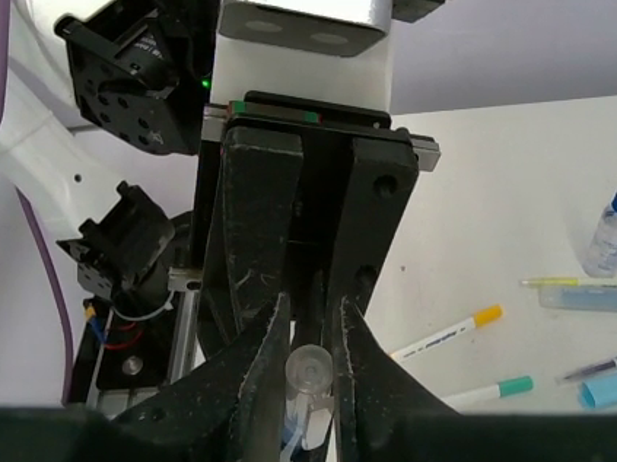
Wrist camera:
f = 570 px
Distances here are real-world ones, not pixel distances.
point (547, 233) distance from point (572, 220)	3.3 centimetres.
viewer distance to point (495, 386)	48.8 centimetres.
depth reading for point (282, 26)	14.8 centimetres.
deeper of point (508, 232) and point (347, 360)	Point (508, 232).
depth at point (547, 233)	59.0 centimetres.
line length point (89, 10) to point (347, 360)	26.0 centimetres.
closer to camera (point (89, 10) vs point (572, 220))	Point (89, 10).
